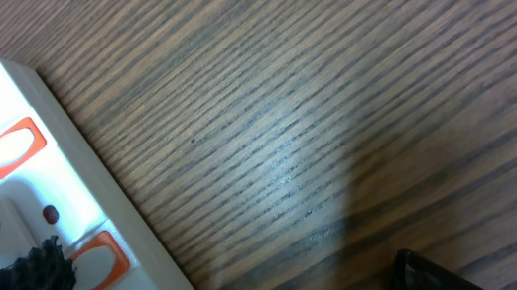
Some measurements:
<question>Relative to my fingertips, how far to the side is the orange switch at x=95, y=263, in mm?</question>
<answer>Left by 46 mm</answer>
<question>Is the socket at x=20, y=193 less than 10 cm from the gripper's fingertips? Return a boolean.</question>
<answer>True</answer>
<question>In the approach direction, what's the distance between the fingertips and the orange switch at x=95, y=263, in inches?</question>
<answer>0.3 in</answer>
